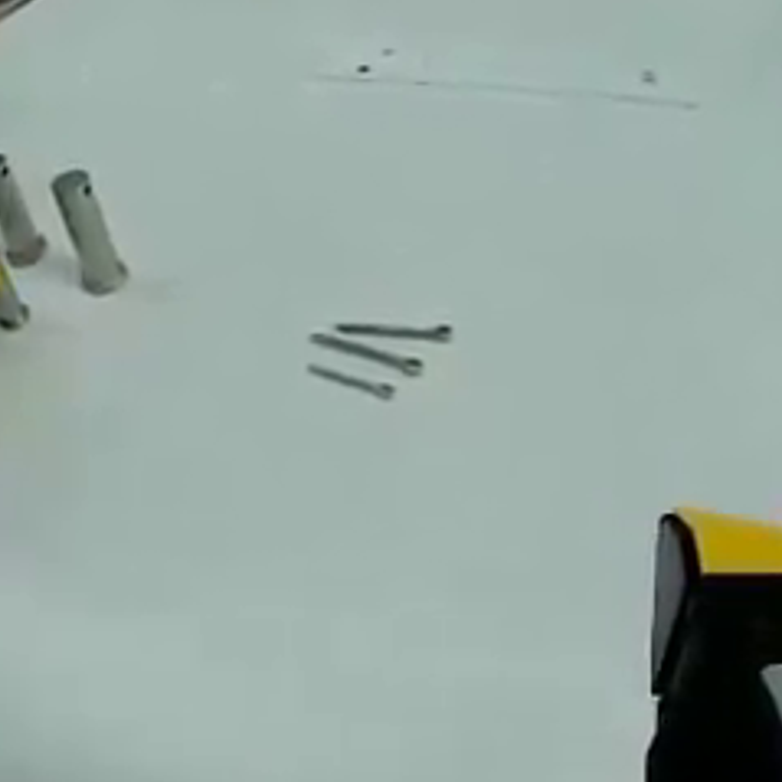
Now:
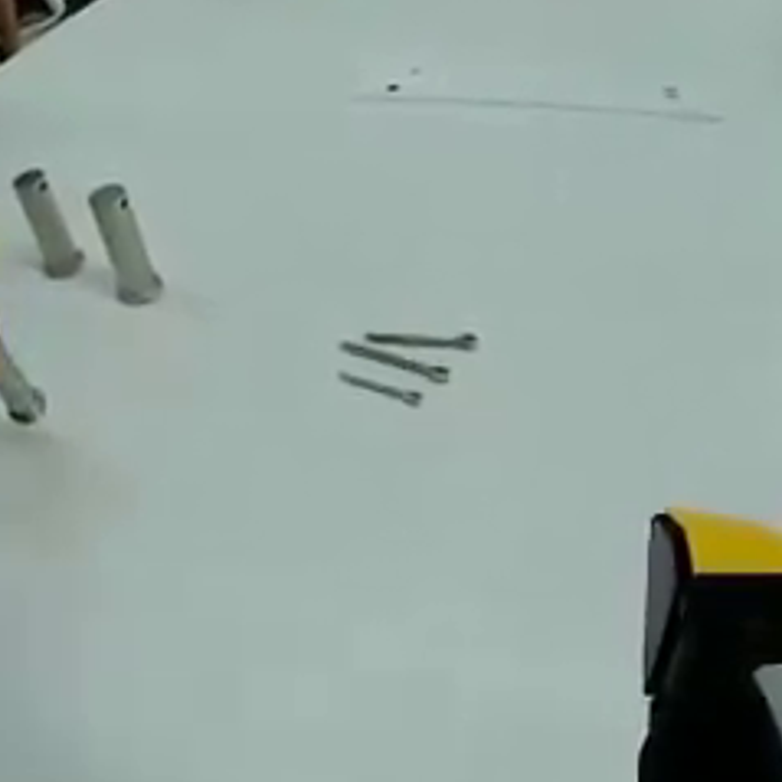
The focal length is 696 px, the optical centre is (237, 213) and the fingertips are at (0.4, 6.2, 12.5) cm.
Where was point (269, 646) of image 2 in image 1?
[248, 645]
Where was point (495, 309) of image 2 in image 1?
[469, 297]
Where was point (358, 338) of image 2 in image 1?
[329, 329]
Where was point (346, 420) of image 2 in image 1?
[319, 413]
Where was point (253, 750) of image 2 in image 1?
[236, 749]
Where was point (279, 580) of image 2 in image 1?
[255, 579]
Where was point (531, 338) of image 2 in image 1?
[506, 325]
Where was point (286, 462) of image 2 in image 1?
[258, 457]
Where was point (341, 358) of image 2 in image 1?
[312, 349]
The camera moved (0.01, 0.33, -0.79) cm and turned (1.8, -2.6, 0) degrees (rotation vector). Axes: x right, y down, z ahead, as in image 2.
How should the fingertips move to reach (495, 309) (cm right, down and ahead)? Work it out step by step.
Match in image 1: (469, 297)
Lens distortion: too large to triangulate
Depth by eye ≈ 31.6 cm
Right of the camera ≈ 12.4 cm
Down from the camera ≈ 4.6 cm
Offset = (right, down, depth) - fingertips = (12.4, 4.6, 31.6) - (0.4, 6.2, 12.5) = (12.0, -1.6, 19.1) cm
Between the fingers? no
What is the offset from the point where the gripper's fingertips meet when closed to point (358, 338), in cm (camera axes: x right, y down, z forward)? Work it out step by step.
Match in image 1: (329, 329)
Lens distortion: too large to triangulate
Depth by eye ≈ 32.0 cm
Right of the camera ≈ 5.7 cm
Down from the camera ≈ 5.9 cm
Offset = (right, down, depth) - fingertips = (5.7, 5.9, 32.0) - (0.4, 6.2, 12.5) = (5.3, -0.3, 19.5) cm
Between the fingers? no
